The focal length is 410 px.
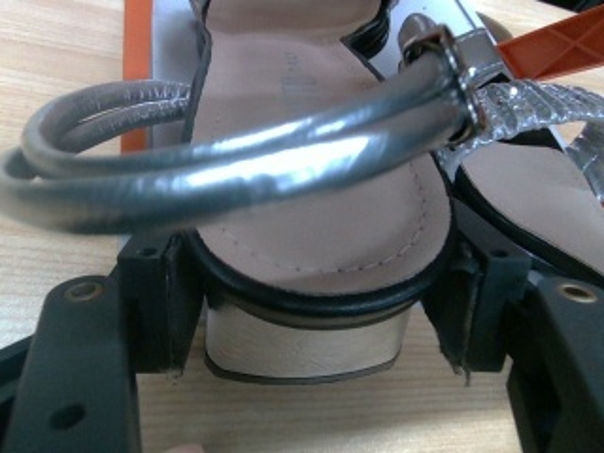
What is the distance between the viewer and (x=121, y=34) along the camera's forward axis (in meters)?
0.180

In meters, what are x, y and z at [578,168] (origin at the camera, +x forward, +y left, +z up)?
(0.210, -0.137, 0.029)

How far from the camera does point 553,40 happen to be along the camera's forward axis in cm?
24.7

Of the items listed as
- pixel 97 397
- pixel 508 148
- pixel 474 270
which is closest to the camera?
pixel 97 397

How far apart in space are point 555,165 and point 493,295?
0.516 ft

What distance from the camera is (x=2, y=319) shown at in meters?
0.106

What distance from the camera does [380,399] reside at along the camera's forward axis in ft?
0.440

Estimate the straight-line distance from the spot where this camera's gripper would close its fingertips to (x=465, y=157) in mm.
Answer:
106

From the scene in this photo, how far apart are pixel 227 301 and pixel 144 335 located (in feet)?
0.056

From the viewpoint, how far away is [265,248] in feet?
0.263

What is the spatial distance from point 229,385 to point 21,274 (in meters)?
0.069

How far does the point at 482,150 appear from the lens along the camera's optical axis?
189 millimetres

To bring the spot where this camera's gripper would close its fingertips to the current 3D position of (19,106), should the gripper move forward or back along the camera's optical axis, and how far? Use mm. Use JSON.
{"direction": "forward", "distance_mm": 34}

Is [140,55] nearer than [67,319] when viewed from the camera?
No

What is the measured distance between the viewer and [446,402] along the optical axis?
142 mm

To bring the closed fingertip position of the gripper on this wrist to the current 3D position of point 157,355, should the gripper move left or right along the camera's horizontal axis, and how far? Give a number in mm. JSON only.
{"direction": "left", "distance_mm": 26}

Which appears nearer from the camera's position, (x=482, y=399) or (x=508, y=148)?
(x=482, y=399)

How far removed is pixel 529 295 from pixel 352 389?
0.073m

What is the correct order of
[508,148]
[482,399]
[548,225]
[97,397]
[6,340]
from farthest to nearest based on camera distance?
[508,148] → [548,225] → [482,399] → [6,340] → [97,397]

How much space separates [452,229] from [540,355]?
0.094ft

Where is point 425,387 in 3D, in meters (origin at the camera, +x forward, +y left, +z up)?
(0.142, -0.042, -0.055)

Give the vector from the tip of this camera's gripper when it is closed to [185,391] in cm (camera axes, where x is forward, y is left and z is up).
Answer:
(0.6, 3.1, -5.1)

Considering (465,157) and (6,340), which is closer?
(6,340)

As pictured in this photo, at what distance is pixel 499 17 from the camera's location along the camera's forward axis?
0.352m

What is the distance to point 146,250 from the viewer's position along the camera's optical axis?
0.075 m

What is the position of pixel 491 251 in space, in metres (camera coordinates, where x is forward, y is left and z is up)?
(0.080, -0.036, -0.005)

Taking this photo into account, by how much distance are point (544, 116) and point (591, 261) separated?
59mm
